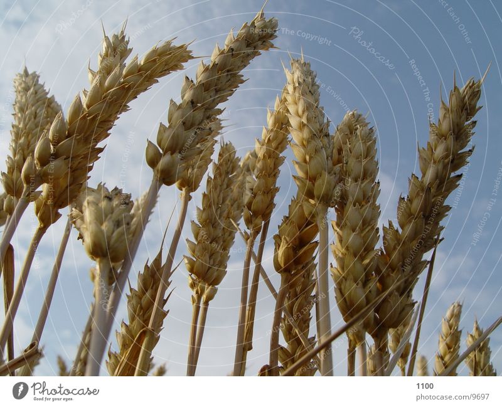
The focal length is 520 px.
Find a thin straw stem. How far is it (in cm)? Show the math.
Location: (128, 261)
Edge pixels: (100, 358), (157, 180)
Size in pixels = √((157 − 100)² + (358 − 180)²) = 187 px
Actual size ≈ 9.5 cm
Depth = focal length × actual size / size in pixels = 520 × 9.5 / 187 = 26.4 cm
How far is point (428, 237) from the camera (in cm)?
34.5
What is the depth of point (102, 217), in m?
0.263
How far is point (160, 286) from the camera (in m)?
0.361
